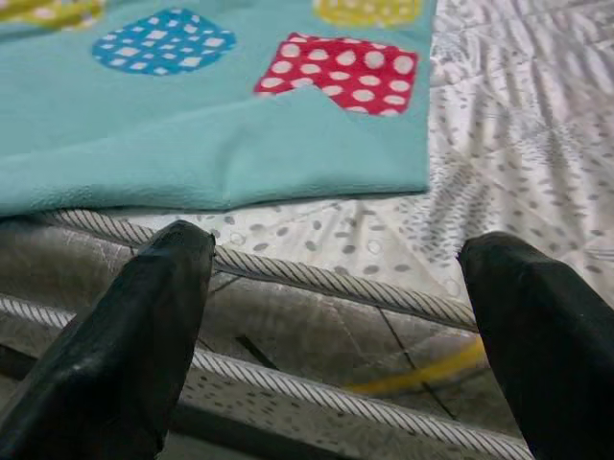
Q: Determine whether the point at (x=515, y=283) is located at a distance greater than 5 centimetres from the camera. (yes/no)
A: Yes.
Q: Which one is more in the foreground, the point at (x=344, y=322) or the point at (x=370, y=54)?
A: The point at (x=344, y=322).
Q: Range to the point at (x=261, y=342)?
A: 21.9 centimetres.
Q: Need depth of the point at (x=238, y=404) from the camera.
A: 29.1 centimetres.
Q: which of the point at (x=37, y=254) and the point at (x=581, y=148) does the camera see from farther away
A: The point at (x=581, y=148).
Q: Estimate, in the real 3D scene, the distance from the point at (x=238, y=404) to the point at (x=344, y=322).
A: 14.0 centimetres.
